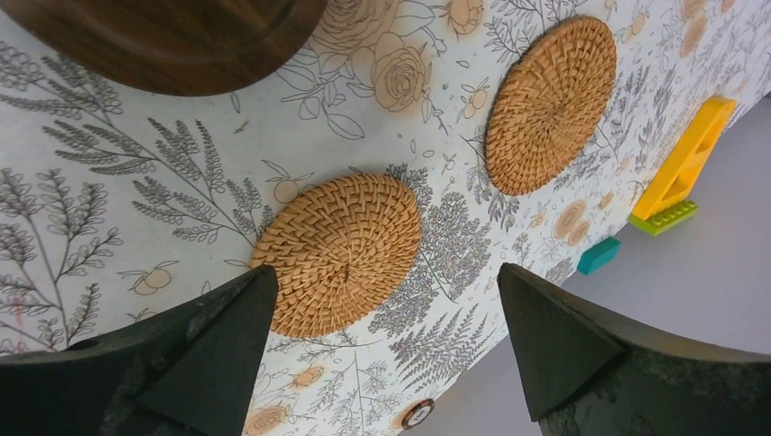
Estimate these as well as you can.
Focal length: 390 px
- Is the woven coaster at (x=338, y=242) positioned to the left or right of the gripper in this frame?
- Left.
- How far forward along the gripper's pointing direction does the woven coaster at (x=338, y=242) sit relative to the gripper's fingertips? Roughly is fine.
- 3 centimeters.
